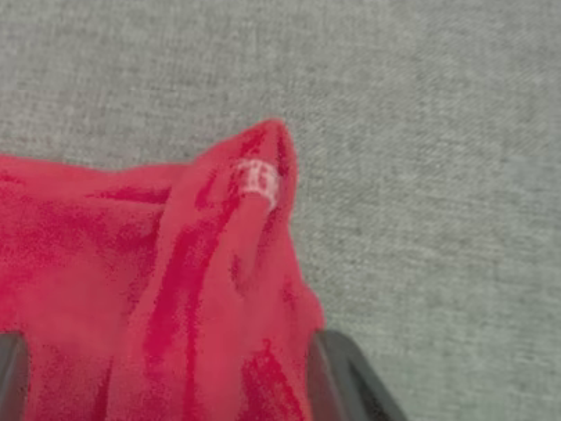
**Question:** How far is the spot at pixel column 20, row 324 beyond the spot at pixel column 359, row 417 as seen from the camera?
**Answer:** From the camera, the spot at pixel column 20, row 324 is more distant than the spot at pixel column 359, row 417 by 0.9 inches.

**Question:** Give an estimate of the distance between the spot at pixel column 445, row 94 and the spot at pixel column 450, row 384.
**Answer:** The segment joining the spot at pixel column 445, row 94 and the spot at pixel column 450, row 384 has a length of 2.5 inches.

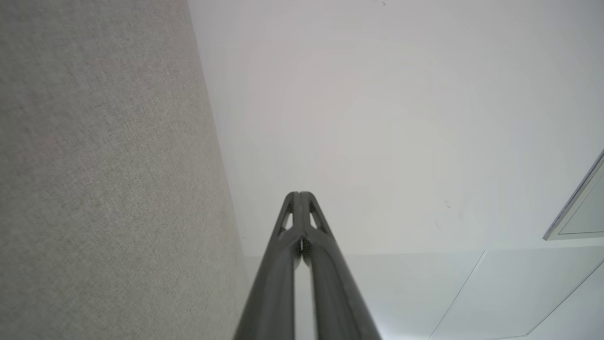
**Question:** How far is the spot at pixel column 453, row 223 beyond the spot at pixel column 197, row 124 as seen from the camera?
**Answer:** From the camera, the spot at pixel column 453, row 223 is more distant than the spot at pixel column 197, row 124 by 13.4 inches.

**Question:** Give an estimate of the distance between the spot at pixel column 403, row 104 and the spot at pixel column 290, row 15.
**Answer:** The segment joining the spot at pixel column 403, row 104 and the spot at pixel column 290, row 15 has a length of 11.6 inches.

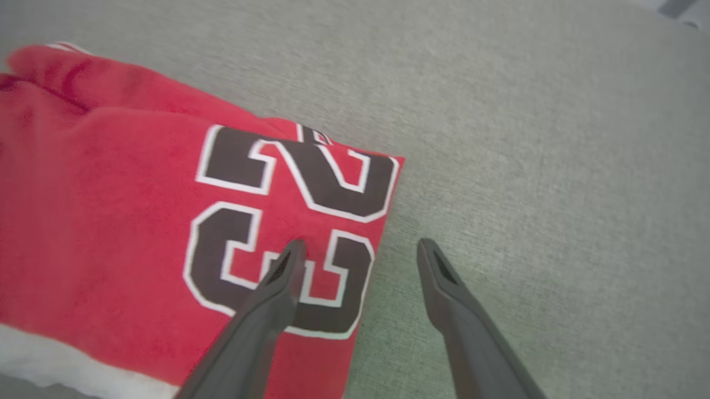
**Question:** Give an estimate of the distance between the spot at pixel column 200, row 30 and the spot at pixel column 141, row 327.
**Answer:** The segment joining the spot at pixel column 200, row 30 and the spot at pixel column 141, row 327 has a length of 7.3 inches.

